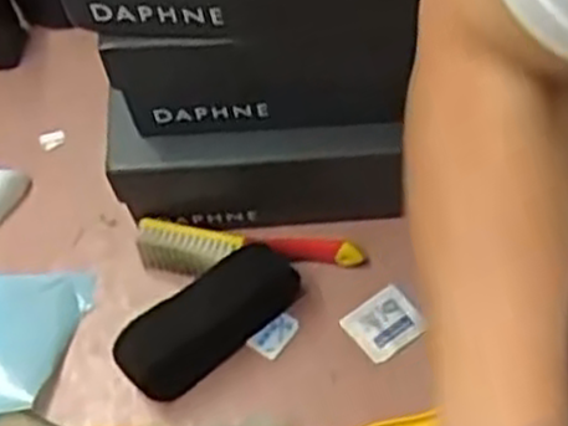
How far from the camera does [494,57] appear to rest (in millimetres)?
372

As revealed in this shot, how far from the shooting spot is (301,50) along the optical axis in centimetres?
55.8

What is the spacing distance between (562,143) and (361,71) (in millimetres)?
218

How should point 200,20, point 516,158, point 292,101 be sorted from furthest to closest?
point 292,101
point 200,20
point 516,158

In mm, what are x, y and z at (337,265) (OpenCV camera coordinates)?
(39, 38, 682)

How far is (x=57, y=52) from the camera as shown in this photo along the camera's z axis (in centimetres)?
78.2

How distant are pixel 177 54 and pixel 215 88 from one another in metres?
0.039

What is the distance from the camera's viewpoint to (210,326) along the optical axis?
1.998 ft

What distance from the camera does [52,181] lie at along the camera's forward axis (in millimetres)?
737

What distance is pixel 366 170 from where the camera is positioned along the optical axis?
636mm

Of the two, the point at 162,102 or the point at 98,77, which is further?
the point at 98,77

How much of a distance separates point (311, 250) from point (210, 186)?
0.276 ft

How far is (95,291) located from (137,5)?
24.0cm

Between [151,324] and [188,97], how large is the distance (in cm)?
14.6

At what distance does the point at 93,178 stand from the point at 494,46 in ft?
1.391

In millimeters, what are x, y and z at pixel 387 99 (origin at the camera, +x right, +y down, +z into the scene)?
(65, -71, 592)

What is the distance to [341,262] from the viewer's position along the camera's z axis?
0.676 m

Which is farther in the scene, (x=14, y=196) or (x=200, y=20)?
(x=14, y=196)

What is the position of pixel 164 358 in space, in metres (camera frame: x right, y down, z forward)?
(-0.075, 0.092, 0.602)

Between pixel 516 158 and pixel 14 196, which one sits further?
pixel 14 196

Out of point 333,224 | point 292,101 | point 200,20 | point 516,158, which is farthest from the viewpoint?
point 333,224

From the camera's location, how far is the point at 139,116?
623 millimetres

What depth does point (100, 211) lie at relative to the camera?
2.365 ft
